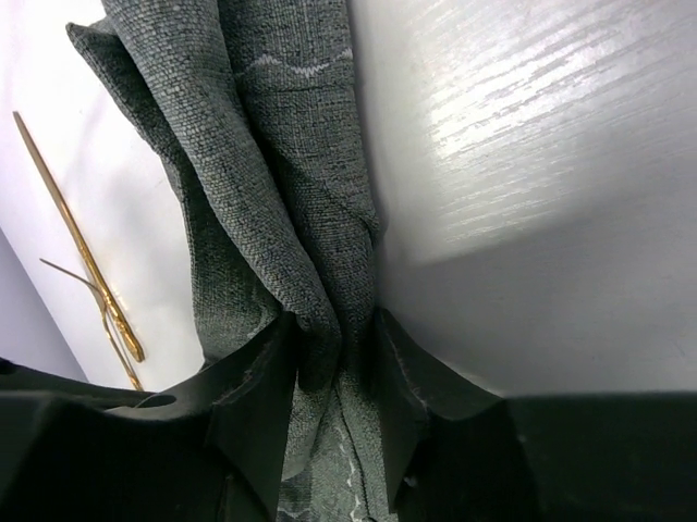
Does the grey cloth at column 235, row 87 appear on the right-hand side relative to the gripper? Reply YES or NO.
NO
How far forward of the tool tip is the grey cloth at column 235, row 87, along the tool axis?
approximately 2.6 centimeters
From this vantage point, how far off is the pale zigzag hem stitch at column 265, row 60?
approximately 10.7 centimeters
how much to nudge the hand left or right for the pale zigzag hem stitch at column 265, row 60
left by 1.6 centimeters
